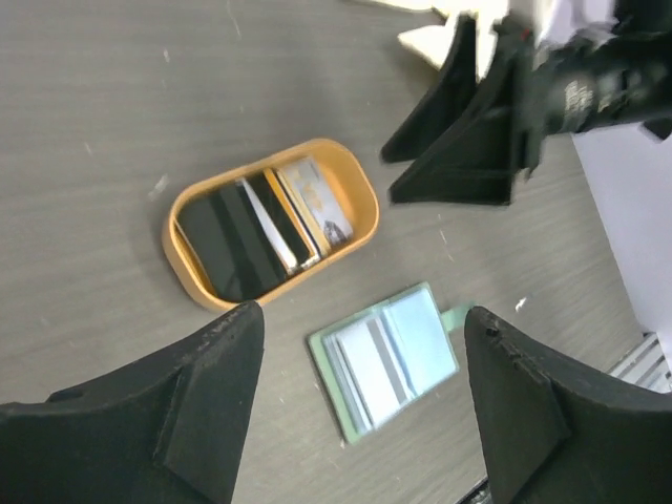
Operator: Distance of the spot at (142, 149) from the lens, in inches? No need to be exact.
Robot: 15 in.
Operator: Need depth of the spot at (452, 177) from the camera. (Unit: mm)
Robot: 289 mm.
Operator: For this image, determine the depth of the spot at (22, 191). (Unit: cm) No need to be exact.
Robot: 33 cm.
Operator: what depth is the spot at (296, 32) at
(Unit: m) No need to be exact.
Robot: 0.49 m.
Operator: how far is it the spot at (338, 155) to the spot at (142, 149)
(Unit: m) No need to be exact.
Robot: 0.17 m.
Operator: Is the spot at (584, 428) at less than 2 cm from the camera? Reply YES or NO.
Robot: NO.
